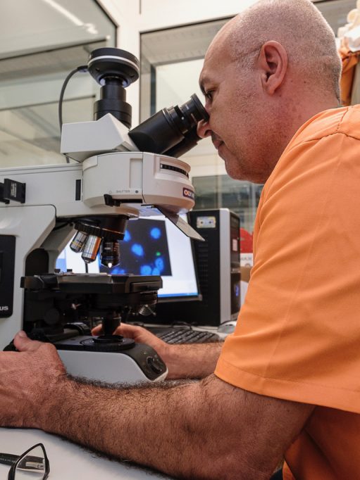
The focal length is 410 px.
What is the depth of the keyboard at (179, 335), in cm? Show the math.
Endpoints: (145, 327), (222, 338)
Real span ≈ 25.3 cm
Span in the image = sqrt((222 - 145)^2 + (338 - 327)^2) = 78 px
Distance = focal length * real span / span in the image = 410 * 25.3 / 78 = 133.0 cm
